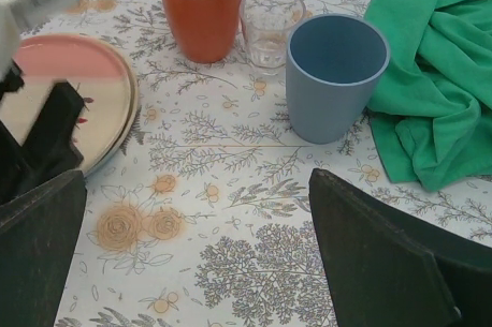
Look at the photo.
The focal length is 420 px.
> Would telling the robot to swing its gripper leftward in the camera frame send it toward it or away from it, with respect to the light-blue cup?
away from it
> Compared with the spot now at the image centre, does the green cloth at 456,102 slip out of the picture earlier or later when the camera turns left?
earlier
